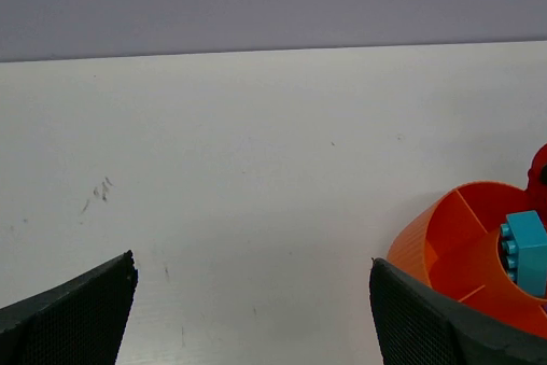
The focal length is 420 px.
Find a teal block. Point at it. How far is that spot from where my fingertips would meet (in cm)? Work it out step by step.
Where the fingertips would meet: pixel (249, 264), depth ≈ 14.9 cm
Teal block: pixel (524, 241), depth ≈ 27.3 cm
Forward = object depth - fingertip depth = 27.3 - 14.9 = 12.4 cm
Right of the fingertips ≈ 17.5 cm
Down from the fingertips ≈ 0.0 cm
Total distance = √(forward² + right² + down²) = √(12.4² + 17.5² + 0.0²) = 21.4 cm
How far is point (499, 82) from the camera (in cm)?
54.7
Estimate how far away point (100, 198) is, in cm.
39.8
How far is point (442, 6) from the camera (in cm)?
51.1
